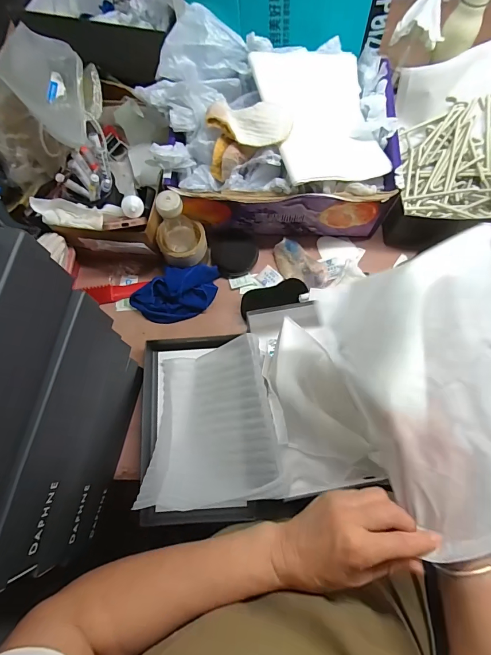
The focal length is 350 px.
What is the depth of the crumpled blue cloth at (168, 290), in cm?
66.1
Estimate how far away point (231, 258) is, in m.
0.687
